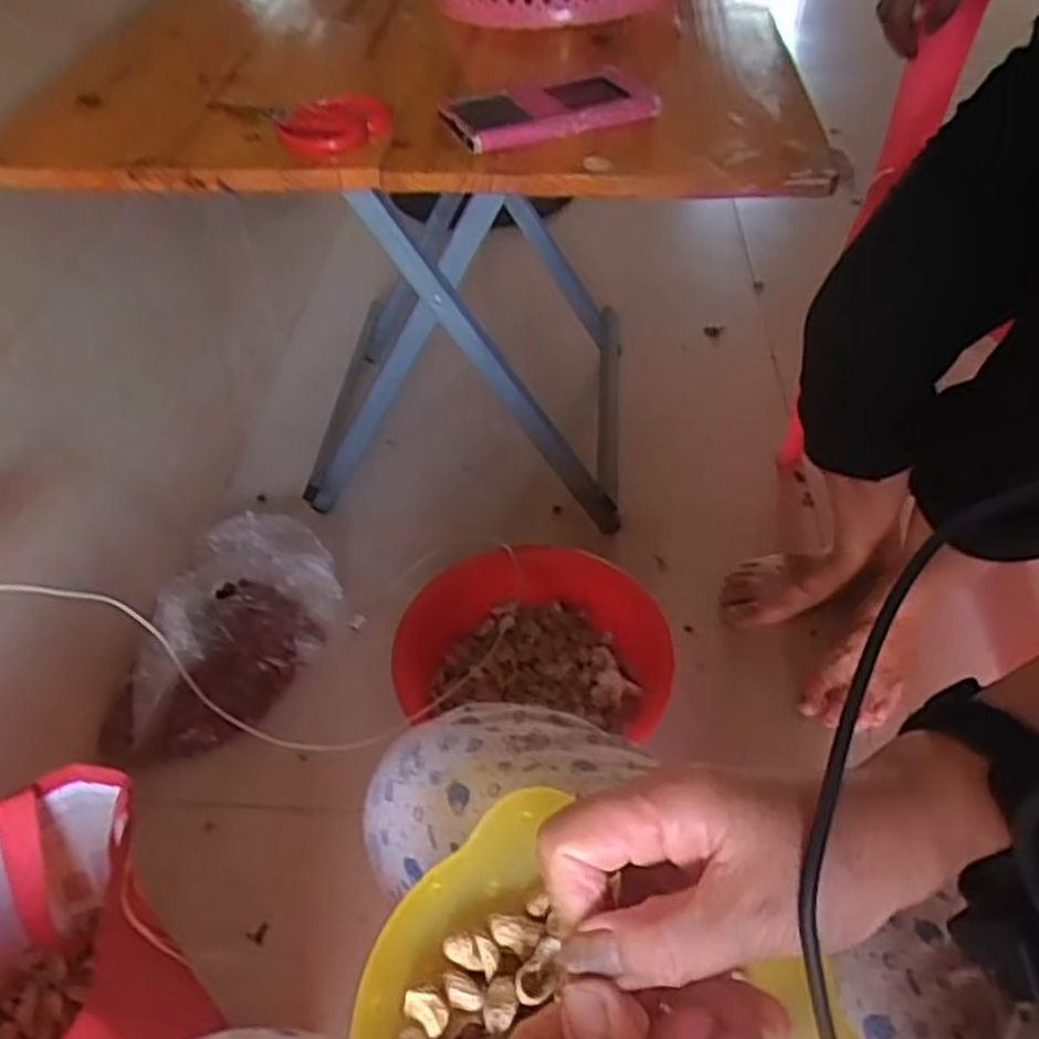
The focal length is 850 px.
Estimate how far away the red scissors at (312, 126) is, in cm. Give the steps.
Edges: (213, 108), (378, 99)
Actual size across the view ≈ 13.5 cm
Apparent size = √((378 − 213)² + (108 − 99)²) = 165 px
Distance from the camera = focal length × actual size ÷ apparent size = 850 × 13.5 ÷ 165 = 69.5 cm
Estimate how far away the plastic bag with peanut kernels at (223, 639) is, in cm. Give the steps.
Edges: (310, 530), (122, 767)
Actual size across the view ≈ 34.6 cm
Apparent size = √((310 − 122)² + (767 − 530)²) = 303 px
Distance from the camera = focal length × actual size ÷ apparent size = 850 × 34.6 ÷ 303 = 97.1 cm
